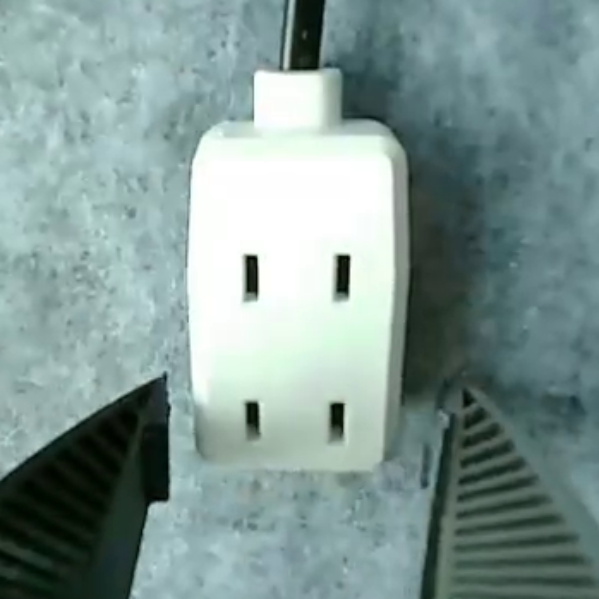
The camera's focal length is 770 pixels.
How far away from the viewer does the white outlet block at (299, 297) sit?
0.105 metres
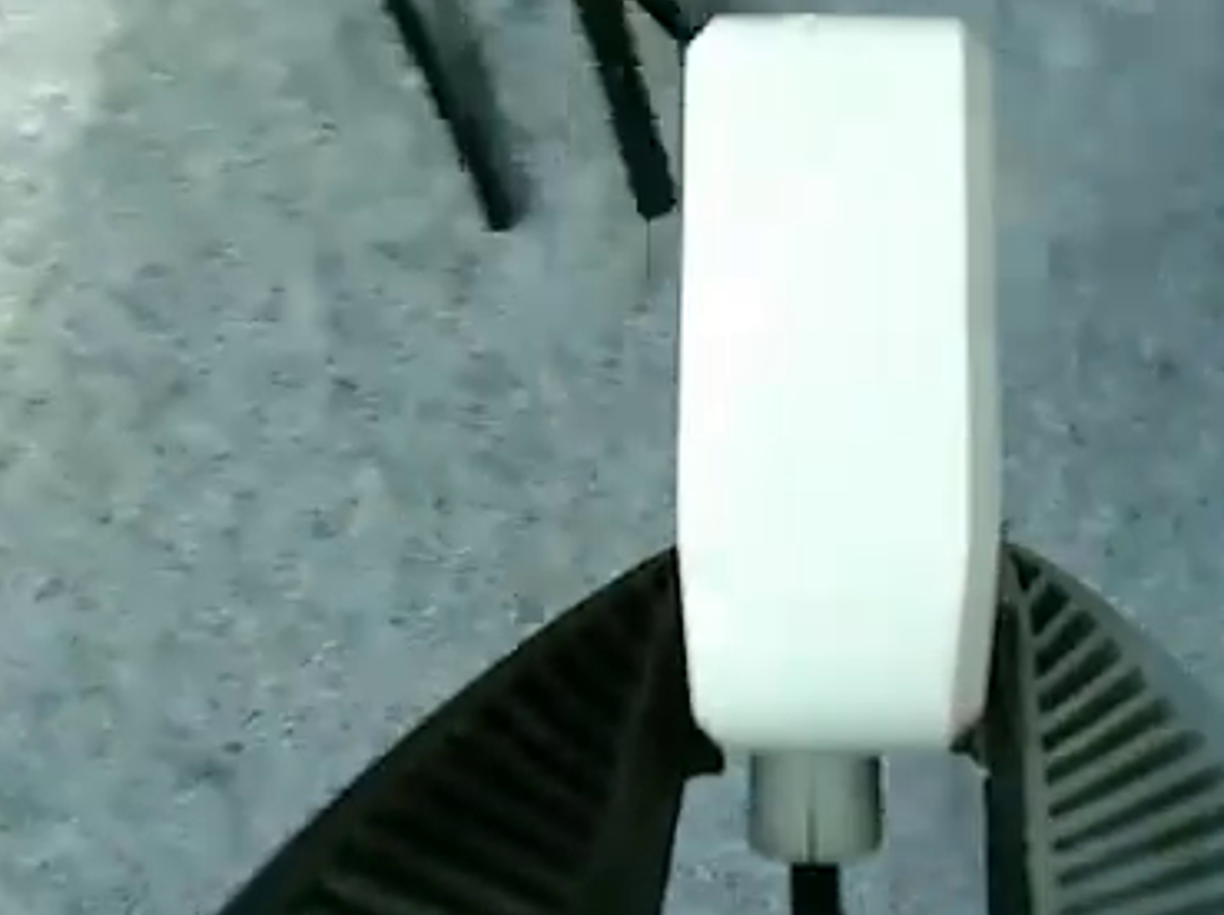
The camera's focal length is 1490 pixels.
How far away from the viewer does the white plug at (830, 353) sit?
0.106 metres
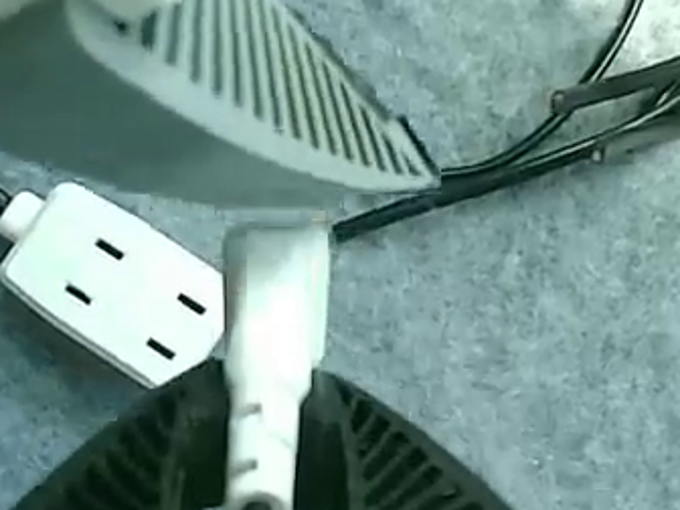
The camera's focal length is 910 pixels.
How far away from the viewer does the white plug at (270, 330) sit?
0.123 metres
